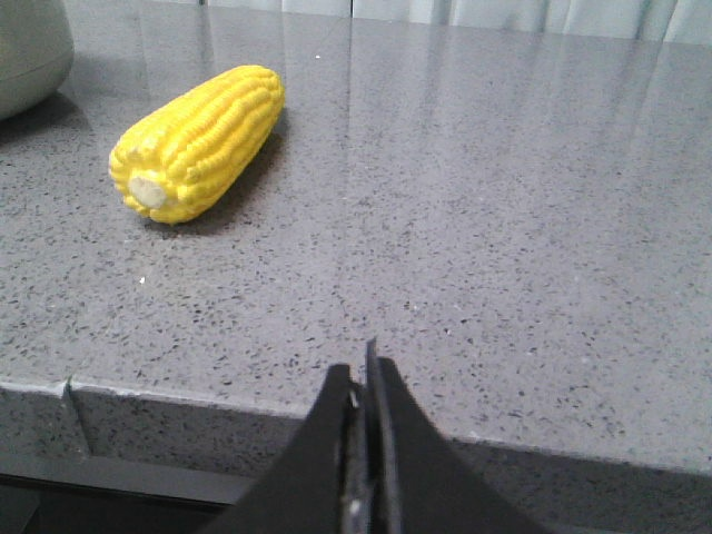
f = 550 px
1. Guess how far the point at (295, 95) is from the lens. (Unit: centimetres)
roughly 44 centimetres
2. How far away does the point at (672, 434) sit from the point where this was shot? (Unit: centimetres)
roughly 18 centimetres
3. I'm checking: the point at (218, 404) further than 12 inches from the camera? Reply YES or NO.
NO
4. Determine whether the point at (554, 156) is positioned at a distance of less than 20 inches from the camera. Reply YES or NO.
YES
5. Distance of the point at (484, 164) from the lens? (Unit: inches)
roughly 14 inches
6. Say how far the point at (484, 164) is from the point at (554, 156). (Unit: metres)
roughly 0.05 metres
